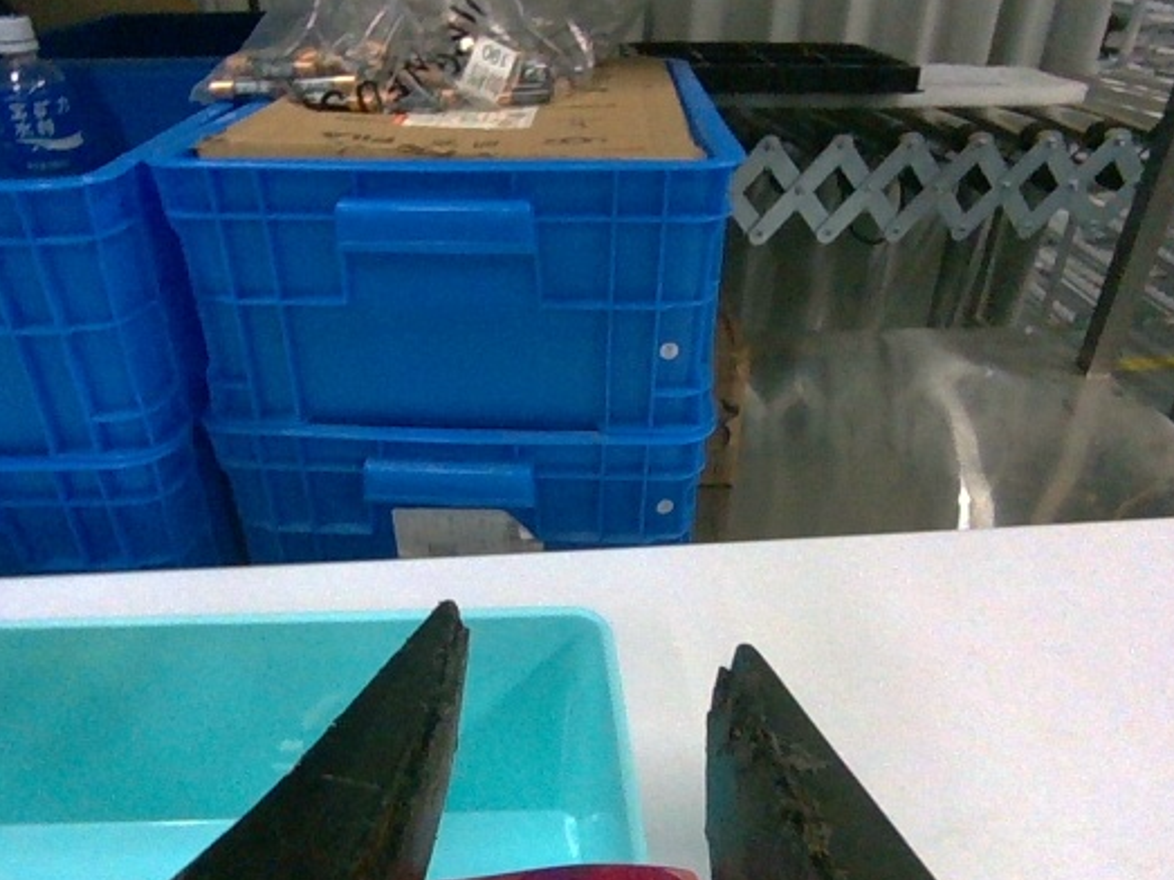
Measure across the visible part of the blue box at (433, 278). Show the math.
Real size ≈ 29.4 cm
Edge pixels: (199, 310), (722, 240)
Apparent size = √((722 − 199)² + (310 − 240)²) = 528 px
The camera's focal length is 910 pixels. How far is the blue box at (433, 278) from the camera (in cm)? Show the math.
Depth = focal length × real size ÷ apparent size = 910 × 29.4 ÷ 528 = 50.7 cm
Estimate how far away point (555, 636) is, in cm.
31.7
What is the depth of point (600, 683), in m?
0.305
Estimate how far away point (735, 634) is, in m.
0.461
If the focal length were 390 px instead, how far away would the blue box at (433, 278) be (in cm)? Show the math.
Depth = focal length × real size ÷ apparent size = 390 × 29.4 ÷ 528 = 21.7 cm
